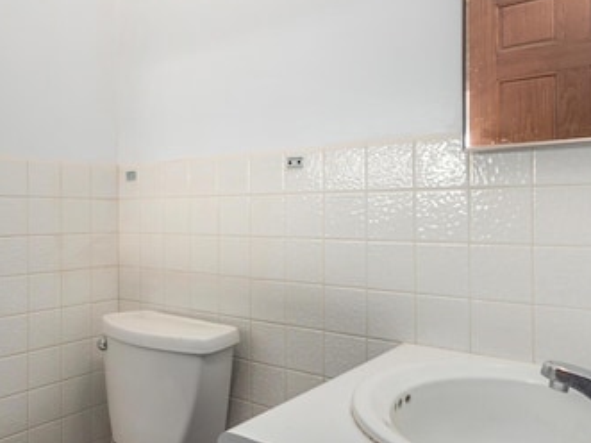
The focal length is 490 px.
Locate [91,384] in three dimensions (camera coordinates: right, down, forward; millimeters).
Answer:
(-656, 525, 1484)

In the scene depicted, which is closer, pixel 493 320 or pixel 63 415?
pixel 493 320

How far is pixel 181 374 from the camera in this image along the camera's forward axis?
1190mm

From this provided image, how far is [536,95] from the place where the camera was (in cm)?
102

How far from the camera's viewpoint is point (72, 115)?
1.44m

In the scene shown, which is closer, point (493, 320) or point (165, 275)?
point (493, 320)

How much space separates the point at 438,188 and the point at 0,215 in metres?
1.11

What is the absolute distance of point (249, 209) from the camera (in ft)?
4.32

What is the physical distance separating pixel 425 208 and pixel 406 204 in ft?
0.14

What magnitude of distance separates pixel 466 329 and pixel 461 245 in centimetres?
17

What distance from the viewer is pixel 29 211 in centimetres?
130

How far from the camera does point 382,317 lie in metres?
1.14

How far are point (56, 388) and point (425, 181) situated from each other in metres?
1.18

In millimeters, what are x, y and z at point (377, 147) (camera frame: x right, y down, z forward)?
(174, -168, 1147)

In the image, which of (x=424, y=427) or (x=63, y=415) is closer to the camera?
(x=424, y=427)

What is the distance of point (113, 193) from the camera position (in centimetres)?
156

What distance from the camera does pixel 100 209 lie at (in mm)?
1519

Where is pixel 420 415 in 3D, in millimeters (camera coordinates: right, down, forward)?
(202, 328, 885)

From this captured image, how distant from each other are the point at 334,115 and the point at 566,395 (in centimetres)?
71

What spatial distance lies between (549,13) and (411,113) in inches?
11.7

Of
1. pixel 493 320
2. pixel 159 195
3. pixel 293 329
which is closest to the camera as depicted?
pixel 493 320

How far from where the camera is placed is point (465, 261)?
1.07 m

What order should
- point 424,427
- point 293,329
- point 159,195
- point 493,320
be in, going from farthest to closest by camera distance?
point 159,195 > point 293,329 > point 493,320 > point 424,427
